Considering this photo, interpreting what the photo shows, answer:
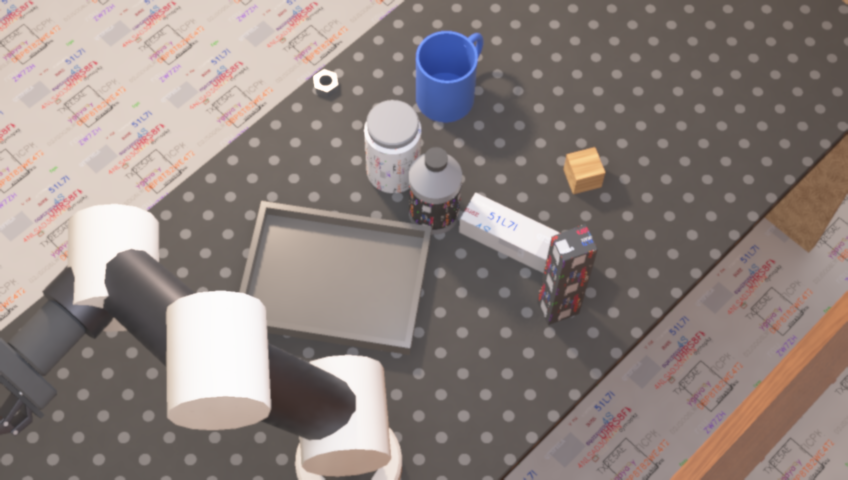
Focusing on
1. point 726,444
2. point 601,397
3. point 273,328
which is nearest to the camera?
point 726,444

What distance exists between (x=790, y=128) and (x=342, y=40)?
3.649 feet

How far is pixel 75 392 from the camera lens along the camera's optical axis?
1785 millimetres

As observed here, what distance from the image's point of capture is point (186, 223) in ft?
6.213

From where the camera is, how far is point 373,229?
6.187 ft

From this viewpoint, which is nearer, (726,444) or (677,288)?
(726,444)

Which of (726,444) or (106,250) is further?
(106,250)

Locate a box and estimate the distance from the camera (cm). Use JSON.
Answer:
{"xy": [507, 231], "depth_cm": 184.7}

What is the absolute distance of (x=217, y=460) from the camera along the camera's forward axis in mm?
1748

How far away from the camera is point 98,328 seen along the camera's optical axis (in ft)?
4.923

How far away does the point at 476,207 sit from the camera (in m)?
1.862

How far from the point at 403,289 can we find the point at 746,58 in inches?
24.54

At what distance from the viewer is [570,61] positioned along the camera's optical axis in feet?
6.617

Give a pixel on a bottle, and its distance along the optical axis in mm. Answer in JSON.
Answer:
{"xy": [435, 190], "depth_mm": 1790}

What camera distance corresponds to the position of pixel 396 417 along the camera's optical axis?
177.5 centimetres

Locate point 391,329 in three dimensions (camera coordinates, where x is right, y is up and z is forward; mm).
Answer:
(-43, -118, 1825)

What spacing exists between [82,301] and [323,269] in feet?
1.486

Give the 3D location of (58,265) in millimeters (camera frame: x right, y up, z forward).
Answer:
(-683, -48, 2582)

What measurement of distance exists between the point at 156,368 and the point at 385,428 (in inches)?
15.86
